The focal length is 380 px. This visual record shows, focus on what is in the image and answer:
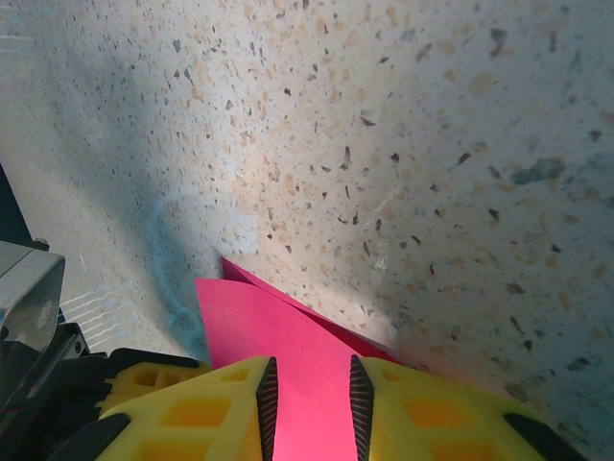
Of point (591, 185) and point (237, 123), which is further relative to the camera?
point (237, 123)

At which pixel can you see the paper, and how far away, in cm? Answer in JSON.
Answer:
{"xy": [278, 327], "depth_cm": 13.0}

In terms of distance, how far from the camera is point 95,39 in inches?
6.30

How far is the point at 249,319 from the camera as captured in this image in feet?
0.463

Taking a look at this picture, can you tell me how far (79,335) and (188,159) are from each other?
12.2 cm

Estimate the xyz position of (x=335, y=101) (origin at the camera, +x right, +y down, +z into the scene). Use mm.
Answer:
(6, -29, 81)

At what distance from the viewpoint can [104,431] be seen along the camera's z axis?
57 millimetres

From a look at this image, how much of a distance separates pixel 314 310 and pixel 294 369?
0.032m

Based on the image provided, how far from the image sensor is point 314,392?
128 millimetres

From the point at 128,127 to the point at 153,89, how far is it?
0.126 ft

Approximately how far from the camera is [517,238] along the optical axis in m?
0.064

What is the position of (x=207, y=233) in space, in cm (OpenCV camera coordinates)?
(-3.9, 0.0, 14.7)

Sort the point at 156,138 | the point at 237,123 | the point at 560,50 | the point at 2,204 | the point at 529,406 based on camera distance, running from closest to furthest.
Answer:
the point at 560,50 < the point at 529,406 < the point at 237,123 < the point at 156,138 < the point at 2,204

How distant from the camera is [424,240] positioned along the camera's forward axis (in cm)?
7.7

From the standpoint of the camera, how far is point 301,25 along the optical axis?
81 millimetres

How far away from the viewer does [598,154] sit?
0.171 ft

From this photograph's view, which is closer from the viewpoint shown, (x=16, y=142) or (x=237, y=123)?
(x=237, y=123)
